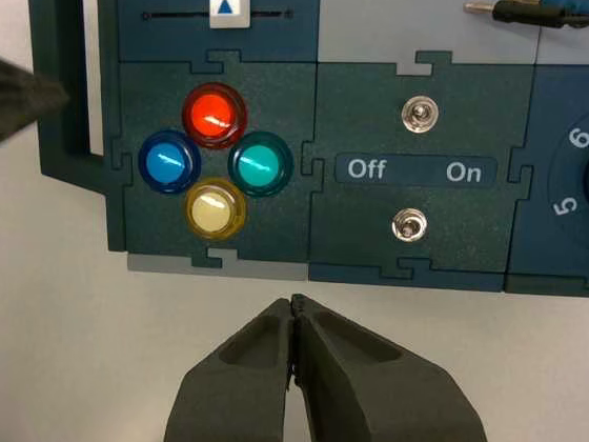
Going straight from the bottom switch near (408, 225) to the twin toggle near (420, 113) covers 0.05 meters.
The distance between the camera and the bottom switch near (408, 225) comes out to 0.23 meters.
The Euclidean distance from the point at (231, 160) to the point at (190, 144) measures 0.02 meters.
